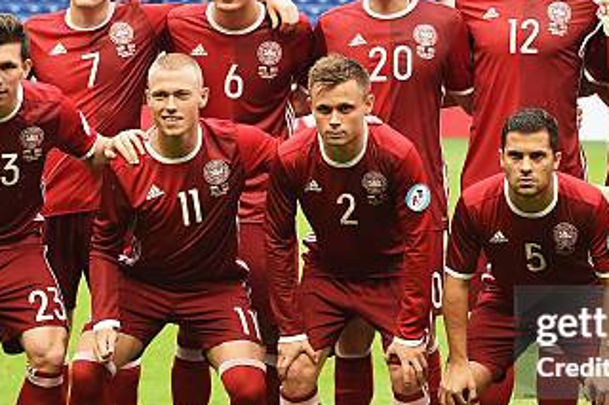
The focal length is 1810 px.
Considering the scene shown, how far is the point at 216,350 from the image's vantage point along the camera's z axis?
7.23 metres

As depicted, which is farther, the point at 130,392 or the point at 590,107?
the point at 590,107

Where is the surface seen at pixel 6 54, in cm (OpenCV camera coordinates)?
(-117, -59, 724)

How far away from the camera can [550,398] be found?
7.42m

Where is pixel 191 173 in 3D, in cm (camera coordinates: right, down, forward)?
(-45, -11, 718)

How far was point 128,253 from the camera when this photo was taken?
7353 millimetres

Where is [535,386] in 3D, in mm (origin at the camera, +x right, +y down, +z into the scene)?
(1017, 813, 7927)

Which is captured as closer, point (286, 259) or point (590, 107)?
point (286, 259)

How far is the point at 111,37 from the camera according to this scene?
7.93 meters

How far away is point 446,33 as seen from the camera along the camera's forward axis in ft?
25.0

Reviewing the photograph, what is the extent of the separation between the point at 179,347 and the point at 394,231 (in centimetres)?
117

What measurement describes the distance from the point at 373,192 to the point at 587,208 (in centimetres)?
85

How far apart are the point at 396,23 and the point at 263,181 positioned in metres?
0.88

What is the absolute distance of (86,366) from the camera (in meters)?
7.12

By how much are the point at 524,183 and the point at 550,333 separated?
0.71m

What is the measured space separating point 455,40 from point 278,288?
1.38 metres

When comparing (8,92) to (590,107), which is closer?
(8,92)

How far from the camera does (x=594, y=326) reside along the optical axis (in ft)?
22.7

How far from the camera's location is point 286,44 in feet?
25.7

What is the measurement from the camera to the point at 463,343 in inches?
269

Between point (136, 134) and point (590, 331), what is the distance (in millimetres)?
1954
